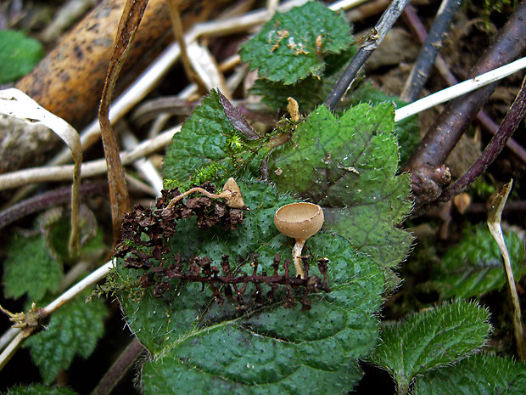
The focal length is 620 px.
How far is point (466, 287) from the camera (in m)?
0.135
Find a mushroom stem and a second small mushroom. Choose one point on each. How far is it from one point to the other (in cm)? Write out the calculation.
Mushroom stem: pixel (299, 256), depth ≈ 11.3 cm
Second small mushroom: pixel (299, 227), depth ≈ 11.1 cm
Offset in the image plane ≈ 0.6 cm
Depth offset = 11.3 - 11.1 = 0.2 cm
Total distance = sqrt(offset in the image plane^2 + depth offset^2) = sqrt(0.6^2 + 0.2^2) = 0.6 cm
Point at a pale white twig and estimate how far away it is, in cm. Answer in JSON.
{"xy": [507, 265], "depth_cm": 12.6}
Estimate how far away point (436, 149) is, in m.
0.132
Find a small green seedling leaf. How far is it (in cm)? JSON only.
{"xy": [350, 177], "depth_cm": 12.1}
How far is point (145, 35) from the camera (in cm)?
16.4
